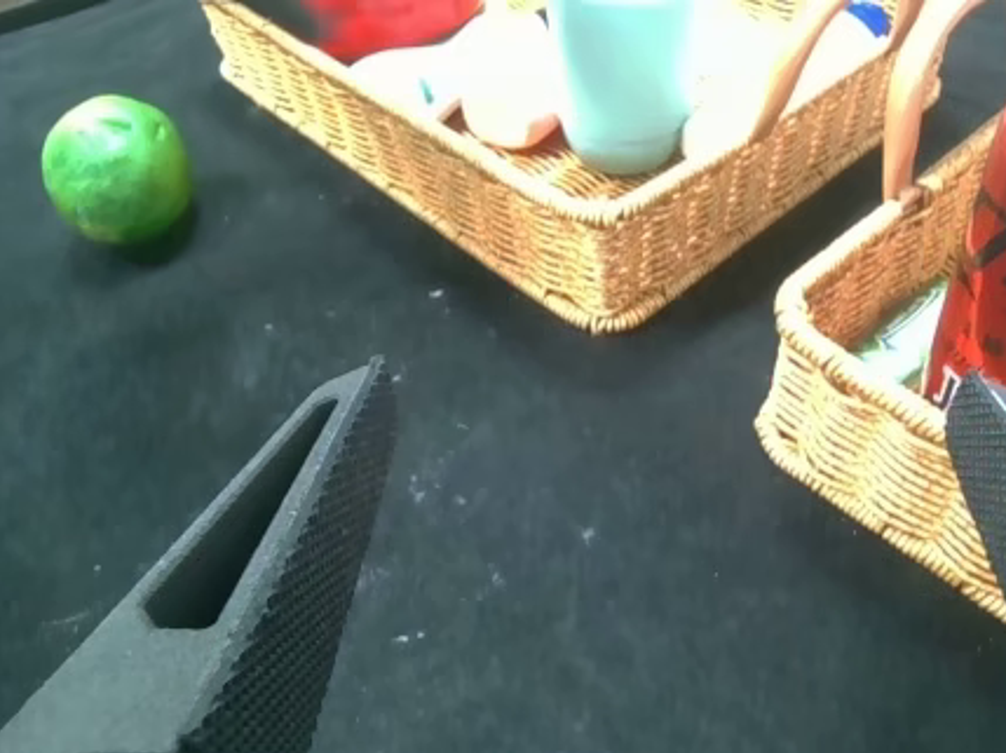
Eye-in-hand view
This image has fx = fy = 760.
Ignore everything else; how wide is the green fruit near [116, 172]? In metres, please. 0.066
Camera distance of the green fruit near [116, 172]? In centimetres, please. 37.3
